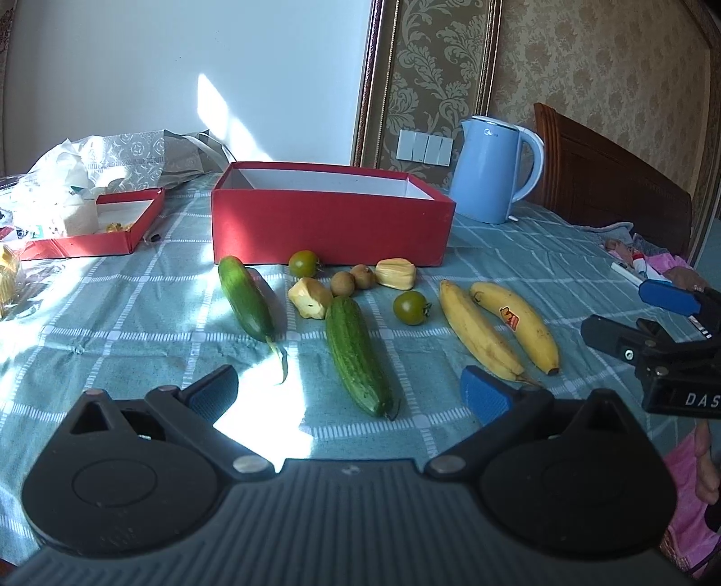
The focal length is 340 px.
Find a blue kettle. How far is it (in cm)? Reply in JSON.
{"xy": [484, 190], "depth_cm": 67.3}
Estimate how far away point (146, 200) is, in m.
0.519
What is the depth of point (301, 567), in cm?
3.5
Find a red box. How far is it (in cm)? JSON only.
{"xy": [269, 210], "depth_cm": 37.1}
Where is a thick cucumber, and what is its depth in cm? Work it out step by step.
Location: (349, 338)
Edge pixels: (335, 365), (373, 351)
Apparent span = sqrt((373 - 335)^2 + (365 - 351)^2) = 40 px
Real span: about 3.2 cm
Depth = focal length * real span / apparent span = 340 * 3.2 / 40 = 27.2 cm
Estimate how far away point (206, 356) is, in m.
0.267
